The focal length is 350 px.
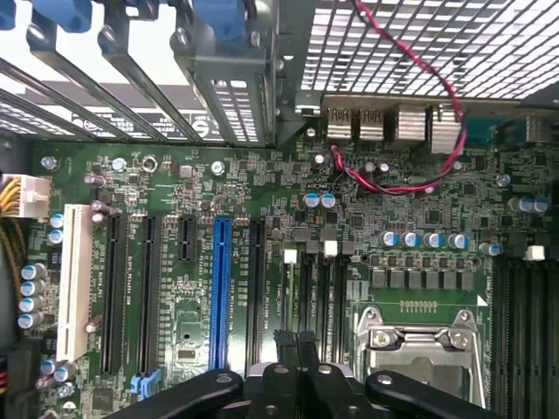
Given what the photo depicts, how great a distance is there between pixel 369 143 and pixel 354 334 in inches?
4.45

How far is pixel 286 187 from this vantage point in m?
0.205

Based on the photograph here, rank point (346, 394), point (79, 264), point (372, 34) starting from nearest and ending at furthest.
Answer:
point (346, 394), point (372, 34), point (79, 264)

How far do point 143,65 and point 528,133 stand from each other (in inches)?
7.59

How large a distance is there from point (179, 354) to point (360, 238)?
0.126 m

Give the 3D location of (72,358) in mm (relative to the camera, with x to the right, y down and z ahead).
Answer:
(-113, 79, 185)

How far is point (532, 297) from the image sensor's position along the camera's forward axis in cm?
19.9

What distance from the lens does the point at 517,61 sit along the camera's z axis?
0.432 ft

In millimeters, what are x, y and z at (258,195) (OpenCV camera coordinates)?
(-12, -10, 205)

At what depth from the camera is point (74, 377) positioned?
20.0cm

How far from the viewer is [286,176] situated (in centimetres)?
20.5

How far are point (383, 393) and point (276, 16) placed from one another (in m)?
0.109

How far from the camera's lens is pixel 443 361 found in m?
0.195

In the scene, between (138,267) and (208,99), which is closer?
(208,99)

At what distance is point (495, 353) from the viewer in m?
0.202

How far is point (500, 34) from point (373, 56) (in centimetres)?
4.2

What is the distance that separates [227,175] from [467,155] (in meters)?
0.146

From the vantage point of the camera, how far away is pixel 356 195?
0.205 meters

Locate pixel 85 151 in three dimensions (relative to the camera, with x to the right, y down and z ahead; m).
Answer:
(-0.116, -0.037, 0.204)

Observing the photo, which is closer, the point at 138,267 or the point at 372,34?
the point at 372,34

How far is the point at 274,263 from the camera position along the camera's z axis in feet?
0.665

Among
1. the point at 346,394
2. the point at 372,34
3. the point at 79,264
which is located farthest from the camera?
the point at 79,264
